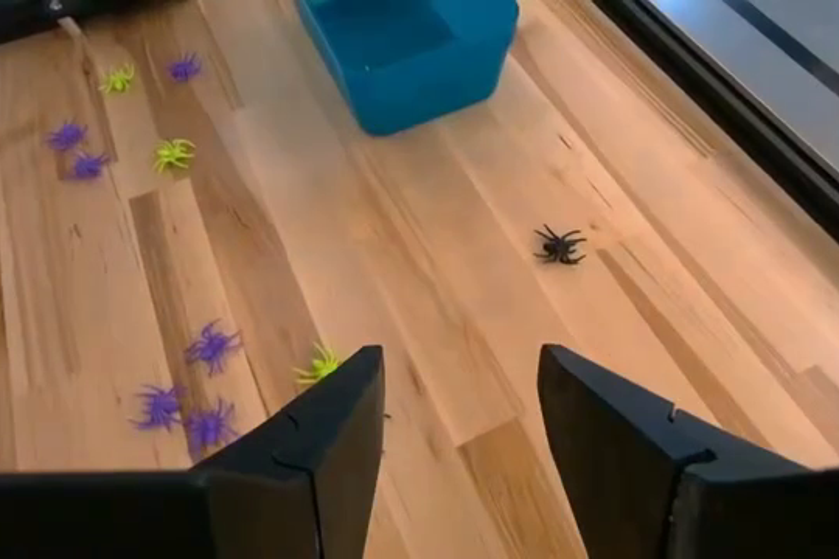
If you had to nudge the yellow-green spider at pixel (x=117, y=83) out of the gripper's reach, which direction, left or right, in the camera frame would you nudge it? left
If a wipe transition reveals the image starting from the left edge, is the gripper revealed after or before the black spider at pixel (x=558, y=246)? before
Which gripper side, right or left, should face the black spider at pixel (x=558, y=246) for a sideways push, as the camera sees it? right
Rejecting the object shown higher in the frame, which of the purple spider at pixel (x=160, y=406) or the black spider at pixel (x=558, y=246) would be chosen? the purple spider
In photo terms, if a rope tied to the purple spider at pixel (x=160, y=406) is pulled leftwards, does the purple spider at pixel (x=160, y=406) move toward the centre or away from the centre? away from the centre
